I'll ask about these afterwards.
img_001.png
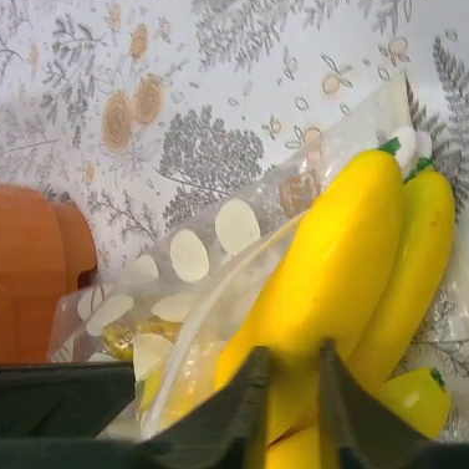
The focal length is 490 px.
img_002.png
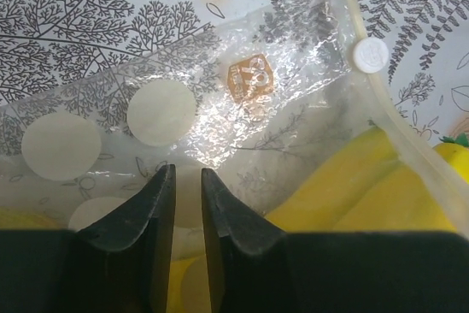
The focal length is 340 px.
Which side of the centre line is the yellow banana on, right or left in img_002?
right
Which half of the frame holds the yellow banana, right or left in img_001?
right
